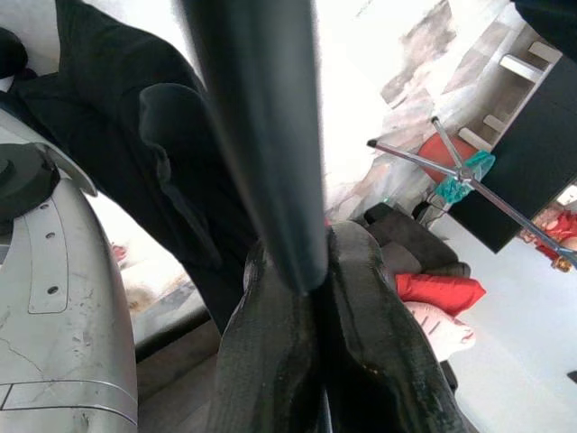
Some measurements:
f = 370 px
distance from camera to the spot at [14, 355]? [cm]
around 19.2 centimeters

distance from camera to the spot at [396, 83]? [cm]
around 116.2 centimeters

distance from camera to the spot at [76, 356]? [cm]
around 20.2 centimeters

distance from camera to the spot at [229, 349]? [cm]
around 6.2 centimeters

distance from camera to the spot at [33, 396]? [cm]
around 18.0 centimeters

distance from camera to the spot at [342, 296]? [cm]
around 6.4 centimeters

